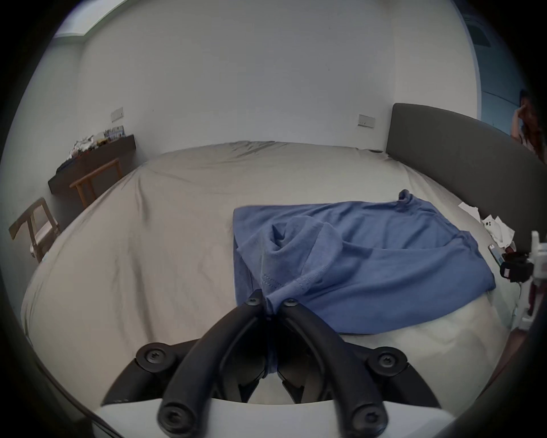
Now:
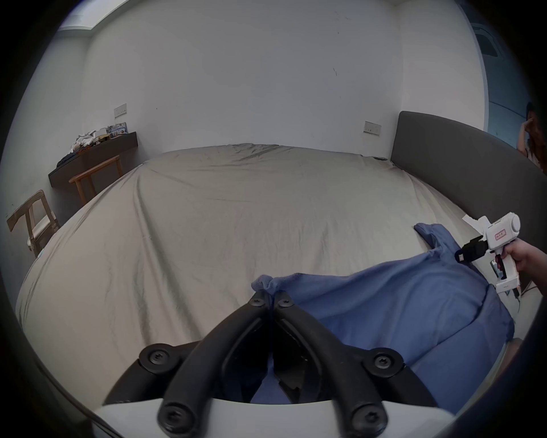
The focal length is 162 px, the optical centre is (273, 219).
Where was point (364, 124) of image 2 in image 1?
[358, 117]
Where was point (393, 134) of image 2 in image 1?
[387, 127]
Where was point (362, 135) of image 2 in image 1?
[356, 128]
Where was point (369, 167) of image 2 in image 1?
[364, 159]
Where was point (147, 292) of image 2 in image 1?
[153, 278]
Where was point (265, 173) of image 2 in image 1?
[261, 168]
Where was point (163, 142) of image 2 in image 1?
[160, 144]
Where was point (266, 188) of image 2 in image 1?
[263, 181]
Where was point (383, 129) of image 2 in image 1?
[377, 121]
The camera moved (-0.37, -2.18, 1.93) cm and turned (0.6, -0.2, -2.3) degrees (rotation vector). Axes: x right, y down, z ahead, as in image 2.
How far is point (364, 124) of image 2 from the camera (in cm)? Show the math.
Same point in image 1: (358, 117)
Lens distortion: too large to triangulate
Depth ≈ 103.2 cm
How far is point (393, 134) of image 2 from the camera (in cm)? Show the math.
Same point in image 1: (387, 127)
Lens distortion: too large to triangulate
Depth ≈ 106.0 cm
